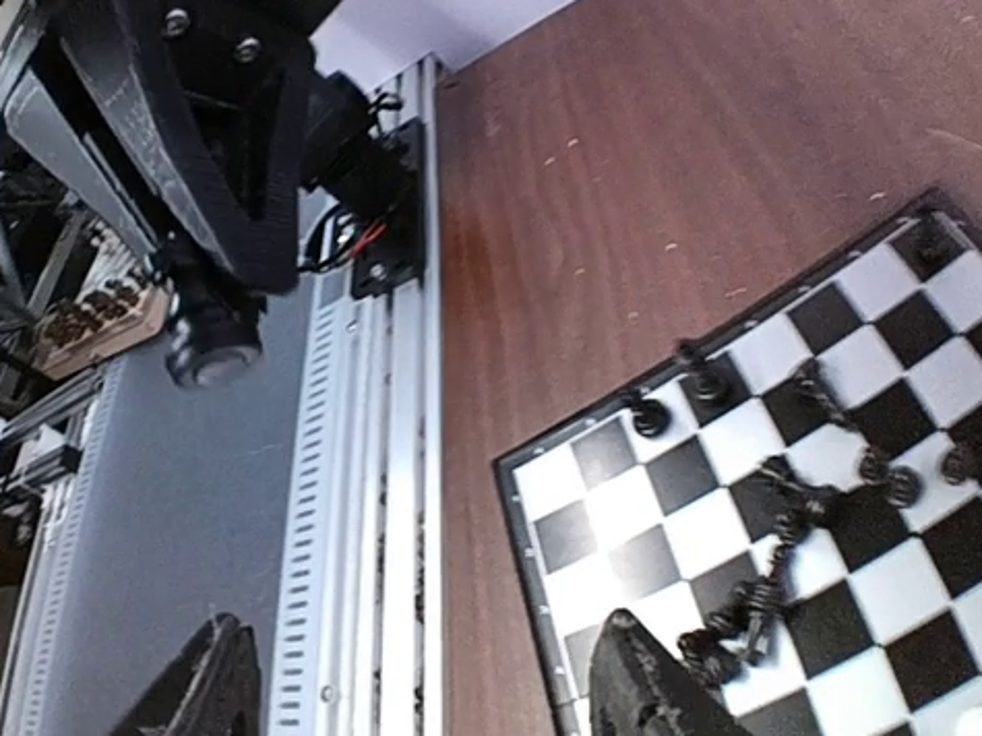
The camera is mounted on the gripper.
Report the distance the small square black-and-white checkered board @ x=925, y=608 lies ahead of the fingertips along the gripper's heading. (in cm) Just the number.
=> 6.3
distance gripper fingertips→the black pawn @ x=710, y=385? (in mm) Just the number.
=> 252
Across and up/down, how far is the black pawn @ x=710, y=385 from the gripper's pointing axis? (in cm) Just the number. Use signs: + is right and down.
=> (13.7, 8.3)
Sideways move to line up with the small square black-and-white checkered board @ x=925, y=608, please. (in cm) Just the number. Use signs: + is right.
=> 19.0
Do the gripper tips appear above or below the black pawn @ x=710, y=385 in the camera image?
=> below
